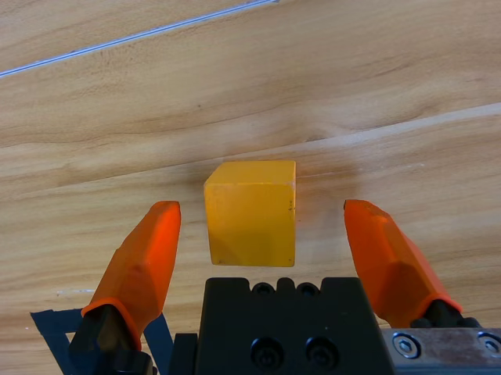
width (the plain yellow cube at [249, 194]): 0.036 m
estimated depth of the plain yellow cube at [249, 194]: 0.122 m
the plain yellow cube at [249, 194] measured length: 0.050 m
